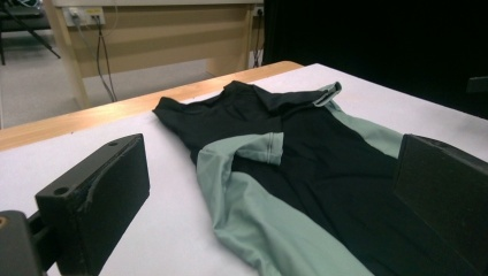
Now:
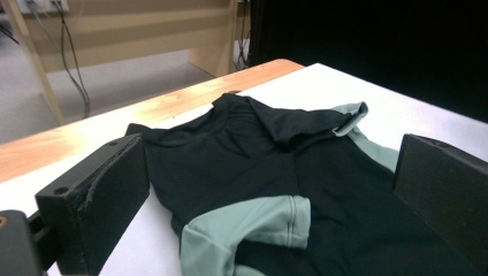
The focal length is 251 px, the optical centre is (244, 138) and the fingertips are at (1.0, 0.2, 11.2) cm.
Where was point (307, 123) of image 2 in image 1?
[295, 98]
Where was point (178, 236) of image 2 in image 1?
[195, 161]
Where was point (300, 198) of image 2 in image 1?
[278, 132]
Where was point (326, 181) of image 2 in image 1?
[305, 137]
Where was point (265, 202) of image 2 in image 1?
[254, 136]
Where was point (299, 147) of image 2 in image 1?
[286, 114]
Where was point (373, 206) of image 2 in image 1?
[339, 155]
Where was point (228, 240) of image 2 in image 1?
[227, 152]
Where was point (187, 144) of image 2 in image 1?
[203, 112]
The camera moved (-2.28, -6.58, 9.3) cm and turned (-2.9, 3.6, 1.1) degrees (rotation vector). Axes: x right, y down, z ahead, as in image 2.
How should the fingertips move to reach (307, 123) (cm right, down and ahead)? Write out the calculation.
Match in image 1: (295, 98)
Lens distortion: small
Without the rotation = (295, 98) rotated by (2.9, -3.6, -1.1) degrees = (278, 85)
Parallax in y = 85 − 123 = -38 px
Pixels from centre = 85 − 138 = -53 px
Depth = (focal length × move down − pixels from centre × move ahead) ÷ parallax = (251 × (-6.58) − (-53) × 9.3) ÷ (-38) = (-1651.58 − (-492.9)) ÷ (-38) = -1158.68 ÷ (-38) = 30.5 cm
Right of the camera = (x − centre x) × depth ÷ focal length = (307 − 244) × 30.5 ÷ 251 = 7.7 cm
Down from the camera = (y − centre y) × depth ÷ focal length = (123 − 138) × 30.5 ÷ 251 = -1.8 cm
Offset = (right, down, depth) − fingertips = (7.7, -1.8, 30.5) − (1.0, 0.2, 11.2) = (6.7, -2.0, 19.3) cm
Would the fingertips close on that exact spot? no
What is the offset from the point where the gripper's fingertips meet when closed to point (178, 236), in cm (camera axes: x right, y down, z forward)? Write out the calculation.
Match in image 1: (195, 161)
Lens distortion: small
Without the rotation = (195, 161) rotated by (2.9, -3.6, -1.1) degrees = (179, 150)
Parallax in y = 150 − 236 = -86 px
Pixels from centre = 150 − 138 = 12 px
Depth = (focal length × move down − pixels from centre × move ahead) ÷ parallax = (251 × (-6.58) − 12 × 9.3) ÷ (-86) = (-1651.58 − 111.6) ÷ (-86) = -1763.18 ÷ (-86) = 20.5 cm
Right of the camera = (x − centre x) × depth ÷ focal length = (178 − 244) × 20.5 ÷ 251 = -5.4 cm
Down from the camera = (y − centre y) × depth ÷ focal length = (236 − 138) × 20.5 ÷ 251 = 8.0 cm
Offset = (right, down, depth) − fingertips = (-5.4, 8.0, 20.5) − (1.0, 0.2, 11.2) = (-6.4, 7.8, 9.3) cm
Would the fingertips close on that exact spot? no
